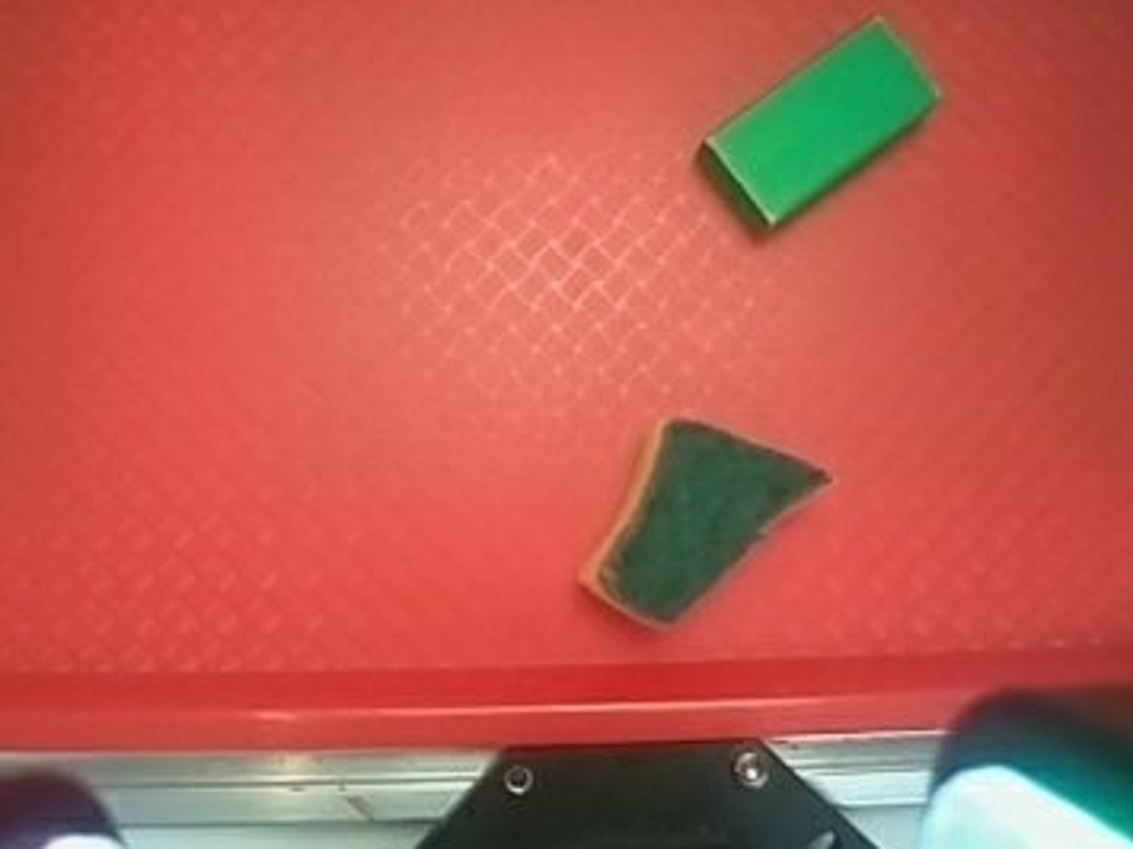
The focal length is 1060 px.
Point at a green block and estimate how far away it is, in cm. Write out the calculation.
Location: (818, 122)
Endpoints: (729, 193), (912, 56)
Size in pixels = √((912 - 729)² + (193 - 56)²) = 229 px
True size ≈ 6.5 cm
Distance from the camera = focal length × true size / size in pixels = 1060 × 6.5 / 229 = 30.1 cm
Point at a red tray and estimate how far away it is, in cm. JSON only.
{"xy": [157, 333], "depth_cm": 29.3}
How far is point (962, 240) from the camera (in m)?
0.30
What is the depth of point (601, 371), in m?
0.29
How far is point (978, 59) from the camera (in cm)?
30.3
